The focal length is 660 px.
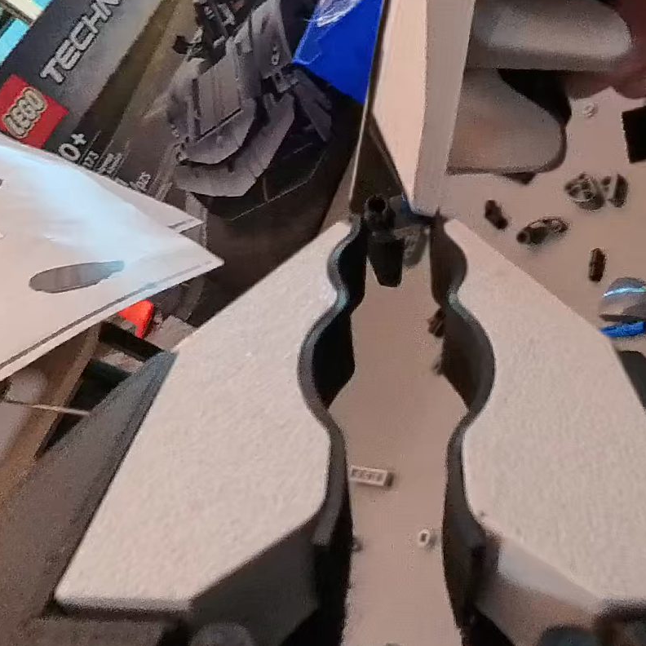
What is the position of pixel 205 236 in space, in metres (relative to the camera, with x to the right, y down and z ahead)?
(-0.090, -0.071, 0.534)

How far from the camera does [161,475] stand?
80mm

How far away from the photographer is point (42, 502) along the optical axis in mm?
78

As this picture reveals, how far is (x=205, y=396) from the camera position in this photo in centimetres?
9.0

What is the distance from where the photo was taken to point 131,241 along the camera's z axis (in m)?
0.361

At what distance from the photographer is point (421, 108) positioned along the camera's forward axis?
5.13 inches

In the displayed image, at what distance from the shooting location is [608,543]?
6.6cm

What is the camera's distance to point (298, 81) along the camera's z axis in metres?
0.593

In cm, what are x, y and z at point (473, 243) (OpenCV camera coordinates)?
(2.8, -1.5, 11.8)

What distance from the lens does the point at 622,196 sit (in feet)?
0.997

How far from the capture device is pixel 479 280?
10.7cm

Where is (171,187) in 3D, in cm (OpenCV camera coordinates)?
(-11.4, -10.7, 52.1)
